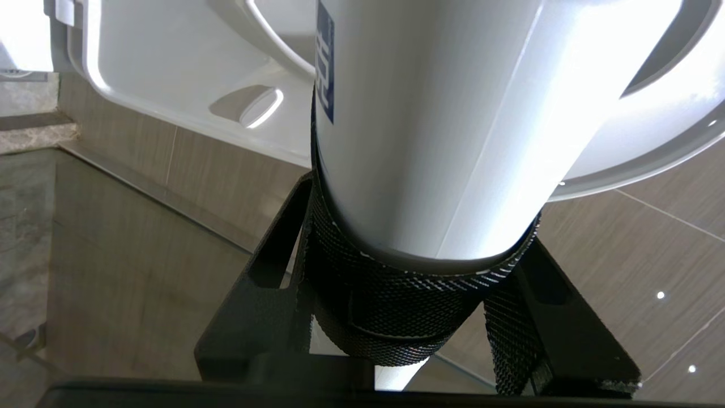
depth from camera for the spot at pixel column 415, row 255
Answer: 7.2 cm
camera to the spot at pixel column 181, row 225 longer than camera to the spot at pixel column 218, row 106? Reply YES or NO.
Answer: YES
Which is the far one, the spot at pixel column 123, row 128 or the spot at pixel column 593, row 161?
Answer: the spot at pixel column 123, row 128
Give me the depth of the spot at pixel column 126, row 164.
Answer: 71.4 cm
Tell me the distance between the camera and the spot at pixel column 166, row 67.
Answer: 28.9 cm
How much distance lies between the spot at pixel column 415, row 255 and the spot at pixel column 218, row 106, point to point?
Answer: 27.2 cm
